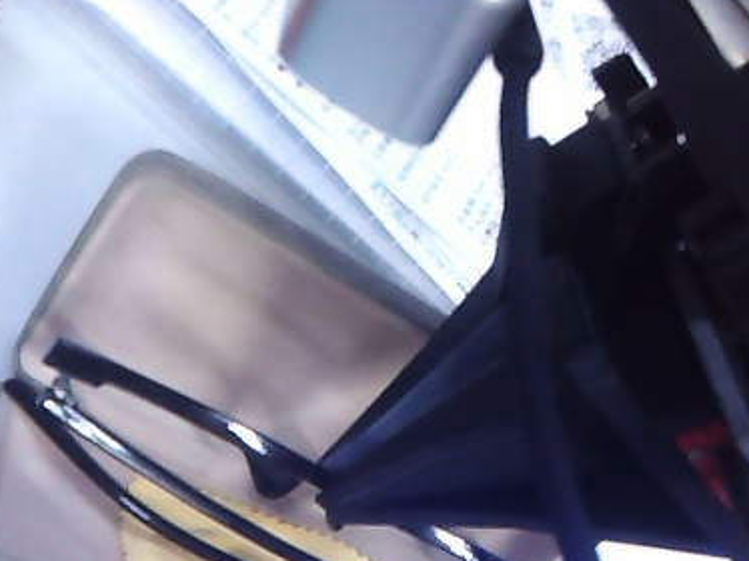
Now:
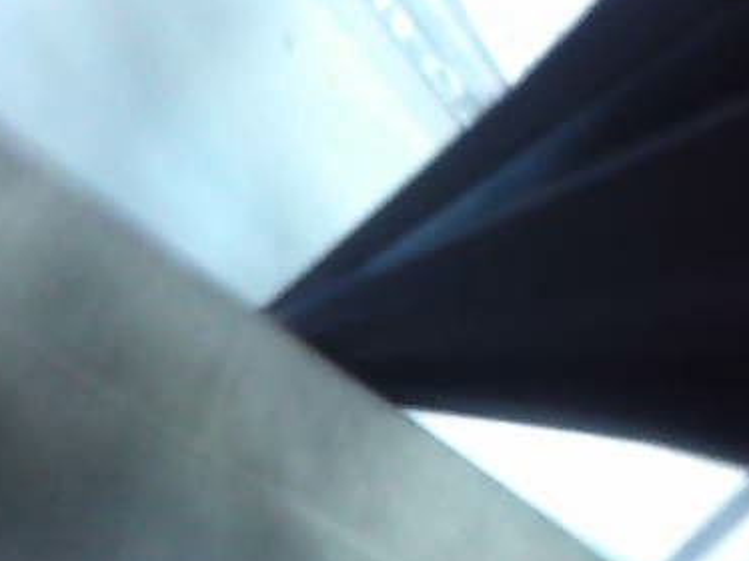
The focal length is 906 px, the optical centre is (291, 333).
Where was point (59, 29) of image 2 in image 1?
[230, 344]
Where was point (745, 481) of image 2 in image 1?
out of view
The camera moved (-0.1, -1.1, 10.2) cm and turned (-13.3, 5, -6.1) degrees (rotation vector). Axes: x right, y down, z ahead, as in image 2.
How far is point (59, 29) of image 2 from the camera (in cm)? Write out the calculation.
Same point in image 1: (230, 344)
Lens distortion: small
With the camera's turn undone = (230, 344) rotated by (13.3, -5, 6.1) degrees = (158, 119)
Disparity in x = 158 - 59 = 99 px
Pixels from centre = 158 - 291 = -133 px
Depth = (focal length * move right - pixels from centre * move ahead) / disparity = (906 * (-0.1) - (-133) * 10.2) / 99 = (-90.6 - (-1356.6)) / 99 = 1266 / 99 = 12.8 cm
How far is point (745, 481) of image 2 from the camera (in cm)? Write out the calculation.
Same point in image 1: out of view, so can't triangulate
Depth: about 24.2 cm
